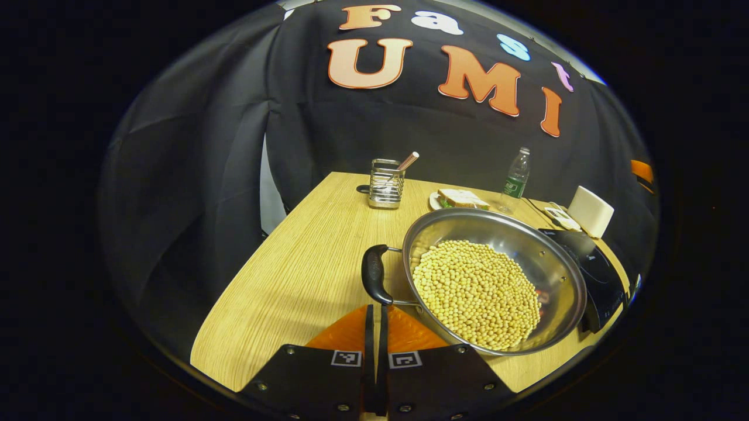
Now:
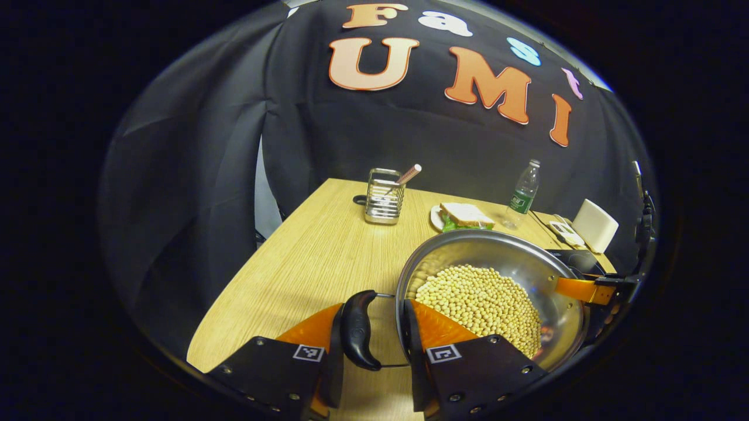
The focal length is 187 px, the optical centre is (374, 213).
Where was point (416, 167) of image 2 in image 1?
[414, 154]
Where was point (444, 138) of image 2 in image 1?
[439, 131]
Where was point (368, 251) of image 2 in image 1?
[375, 231]
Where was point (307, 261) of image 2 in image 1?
[319, 240]
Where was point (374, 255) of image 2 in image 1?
[380, 234]
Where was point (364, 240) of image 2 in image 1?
[369, 222]
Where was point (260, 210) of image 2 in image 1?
[265, 207]
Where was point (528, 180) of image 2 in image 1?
[519, 167]
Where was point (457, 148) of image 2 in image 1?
[452, 141]
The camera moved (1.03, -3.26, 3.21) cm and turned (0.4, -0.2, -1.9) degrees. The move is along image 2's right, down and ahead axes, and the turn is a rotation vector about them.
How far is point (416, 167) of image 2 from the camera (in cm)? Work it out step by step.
Same point in image 1: (414, 154)
Lens distortion: too large to triangulate
Depth by eye ≈ 29.2 cm
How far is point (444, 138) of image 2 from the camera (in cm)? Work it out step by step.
Same point in image 1: (439, 131)
Lens distortion: too large to triangulate
Depth by eye ≈ 55.5 cm
